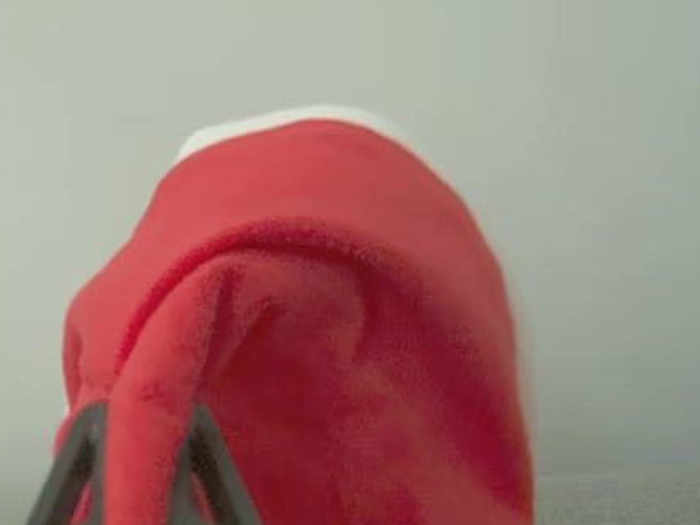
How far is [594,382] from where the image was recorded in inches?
16.59

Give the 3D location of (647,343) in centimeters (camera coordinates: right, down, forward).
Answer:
(12.7, 3.7, 40.7)

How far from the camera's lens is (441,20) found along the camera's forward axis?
1.102ft

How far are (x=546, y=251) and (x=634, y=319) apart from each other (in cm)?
5.2

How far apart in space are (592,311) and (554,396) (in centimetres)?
5.1

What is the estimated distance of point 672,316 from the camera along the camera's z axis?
397 mm

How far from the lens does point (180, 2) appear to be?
34.2cm

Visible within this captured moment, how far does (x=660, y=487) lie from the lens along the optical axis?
306mm

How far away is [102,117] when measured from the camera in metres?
0.374

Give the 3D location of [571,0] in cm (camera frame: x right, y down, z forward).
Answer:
(7.3, -8.9, 32.4)

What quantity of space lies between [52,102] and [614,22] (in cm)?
22.5

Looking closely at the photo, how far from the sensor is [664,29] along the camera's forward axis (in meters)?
0.326

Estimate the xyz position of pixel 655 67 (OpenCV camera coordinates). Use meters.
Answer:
(0.103, -0.067, 0.333)

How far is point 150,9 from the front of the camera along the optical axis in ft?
1.122

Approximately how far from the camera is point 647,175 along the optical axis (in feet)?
1.176
